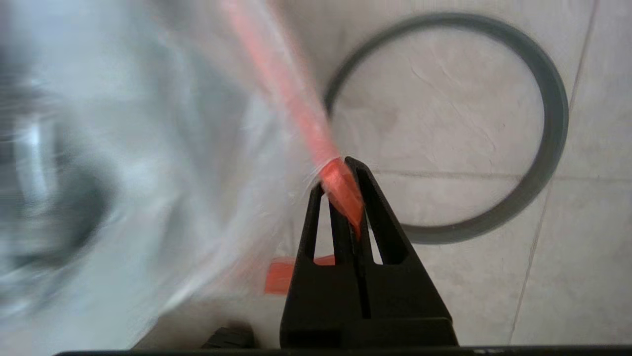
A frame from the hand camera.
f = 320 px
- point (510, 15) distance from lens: 29 centimetres
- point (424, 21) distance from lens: 31 centimetres
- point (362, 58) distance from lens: 33 centimetres
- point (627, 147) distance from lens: 32 centimetres
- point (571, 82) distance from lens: 31 centimetres
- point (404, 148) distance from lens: 36 centimetres
